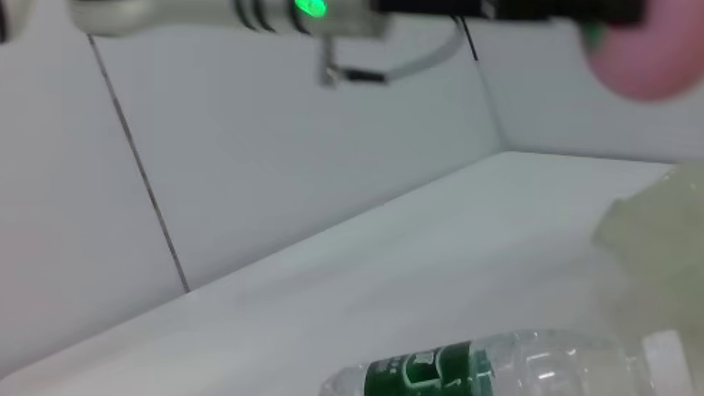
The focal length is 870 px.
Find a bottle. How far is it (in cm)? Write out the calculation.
Position in the image: (523, 382)
Edge pixels: (326, 383), (690, 383)
Apparent span = 690 - 326 = 364 px
Real span: about 17.4 cm
Depth = focal length * real span / apparent span = 870 * 17.4 / 364 = 41.6 cm
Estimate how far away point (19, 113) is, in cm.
86.0
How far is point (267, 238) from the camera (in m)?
0.961
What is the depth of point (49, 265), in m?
0.872
